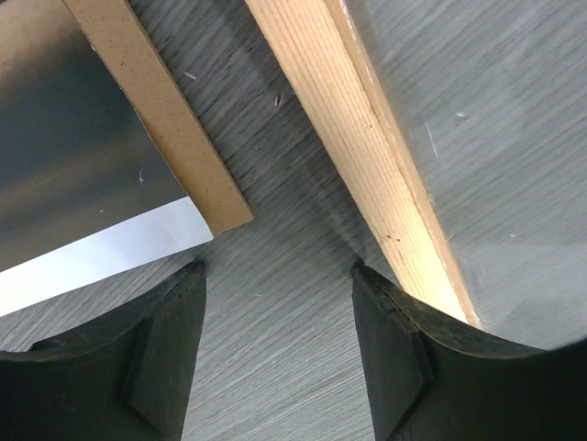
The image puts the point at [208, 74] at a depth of 10.9 cm.
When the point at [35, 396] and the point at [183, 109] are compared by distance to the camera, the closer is the point at [35, 396].
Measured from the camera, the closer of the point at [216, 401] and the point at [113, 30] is the point at [113, 30].
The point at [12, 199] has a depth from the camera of 12.4 cm.
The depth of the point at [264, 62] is 10.7 cm.
